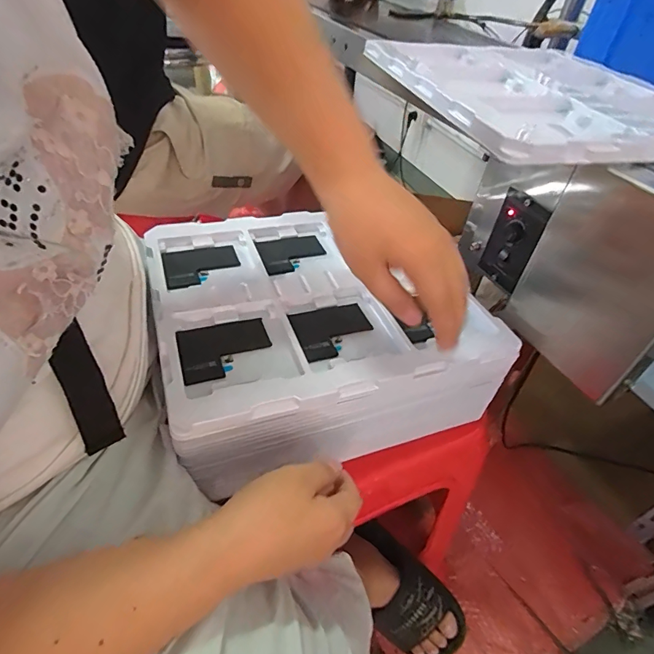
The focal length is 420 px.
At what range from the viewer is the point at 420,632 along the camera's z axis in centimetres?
54.8

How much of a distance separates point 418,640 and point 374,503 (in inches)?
9.98

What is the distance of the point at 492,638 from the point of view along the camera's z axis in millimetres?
716

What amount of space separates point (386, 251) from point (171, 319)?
21.0cm

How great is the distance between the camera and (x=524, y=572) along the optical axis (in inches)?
31.09

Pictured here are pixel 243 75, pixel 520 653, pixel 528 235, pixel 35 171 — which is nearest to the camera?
pixel 35 171

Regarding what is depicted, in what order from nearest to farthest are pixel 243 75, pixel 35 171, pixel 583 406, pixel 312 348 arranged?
pixel 35 171, pixel 243 75, pixel 312 348, pixel 583 406

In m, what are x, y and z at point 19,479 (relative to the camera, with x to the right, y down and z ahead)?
(-0.187, 0.092, 0.255)

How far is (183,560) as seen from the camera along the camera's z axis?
225 millimetres

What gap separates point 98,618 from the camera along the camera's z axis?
204 millimetres

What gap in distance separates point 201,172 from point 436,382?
1.882 ft

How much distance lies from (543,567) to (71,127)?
969 mm

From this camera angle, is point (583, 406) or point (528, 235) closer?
point (528, 235)

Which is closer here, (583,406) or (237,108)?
(237,108)

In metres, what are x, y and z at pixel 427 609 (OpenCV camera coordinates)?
(0.129, 0.365, 0.543)

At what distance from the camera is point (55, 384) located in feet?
0.84

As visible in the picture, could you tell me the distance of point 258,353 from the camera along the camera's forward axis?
14.49 inches

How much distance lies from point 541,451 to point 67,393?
3.384ft

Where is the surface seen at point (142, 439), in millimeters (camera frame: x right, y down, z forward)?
(-145, 88, 330)

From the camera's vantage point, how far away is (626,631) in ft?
2.44

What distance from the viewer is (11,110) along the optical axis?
0.555 feet

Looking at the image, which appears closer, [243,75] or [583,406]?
[243,75]

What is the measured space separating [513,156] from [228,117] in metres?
0.61
